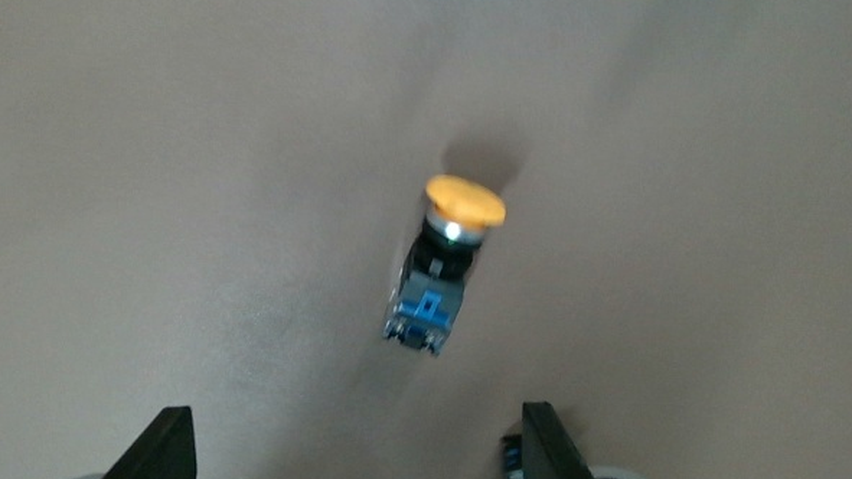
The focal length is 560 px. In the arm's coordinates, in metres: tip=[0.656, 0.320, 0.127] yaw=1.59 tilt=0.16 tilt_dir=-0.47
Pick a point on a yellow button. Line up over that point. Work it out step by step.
Yellow button: at (443, 267)
Going straight down, the gripper lands at: (391, 260)
Gap right in the image: about 0.026 m
Gap up in the image: about 0.008 m
Image right, in the arm's axes = (cos(yaw), sin(yaw)) = (cos(1.59), sin(1.59)) = (-0.019, 1.000)
Image up, in the arm's axes = (-sin(yaw), cos(yaw)) = (-1.000, -0.019)
Move = gap right * image right + gap up * image up = 0.026 * (-0.019, 1.000) + 0.008 * (-1.000, -0.019) = (-0.008, 0.026) m
Target = tip + move = (0.656, 0.320) + (-0.008, 0.026) = (0.648, 0.346) m
Distance to move = sqrt((-0.008)^2 + 0.026^2) = 0.027 m
Lined up to begin with (within 0.02 m)? 0.027 >= 0.02, so no
